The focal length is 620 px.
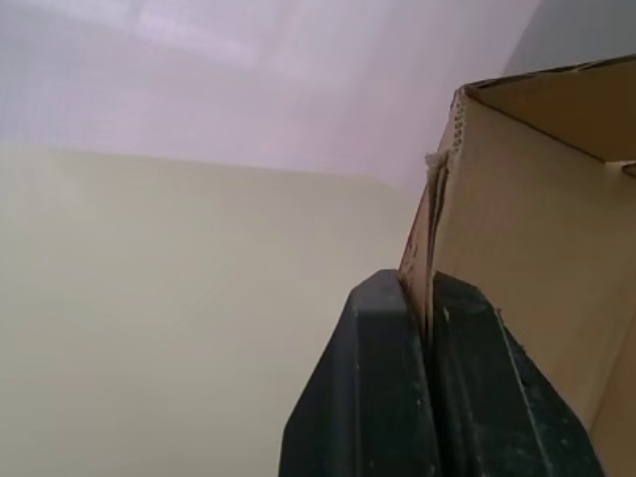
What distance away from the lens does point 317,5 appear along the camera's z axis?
79.9 centimetres

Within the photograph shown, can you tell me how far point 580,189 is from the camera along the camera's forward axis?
15.7cm

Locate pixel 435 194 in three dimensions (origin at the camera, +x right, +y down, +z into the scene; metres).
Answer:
(0.017, -0.006, 0.088)

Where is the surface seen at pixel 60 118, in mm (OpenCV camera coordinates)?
(-287, -134, 701)

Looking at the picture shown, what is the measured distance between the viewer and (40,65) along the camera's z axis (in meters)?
0.66

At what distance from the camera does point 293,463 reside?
62 millimetres

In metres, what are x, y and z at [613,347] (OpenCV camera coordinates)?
(0.094, 0.035, 0.192)

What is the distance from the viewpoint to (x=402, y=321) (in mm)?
73

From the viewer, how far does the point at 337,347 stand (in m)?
0.07

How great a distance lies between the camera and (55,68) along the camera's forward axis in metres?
0.67

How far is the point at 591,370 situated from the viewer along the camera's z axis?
0.19 metres

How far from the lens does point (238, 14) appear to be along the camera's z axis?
29.45 inches
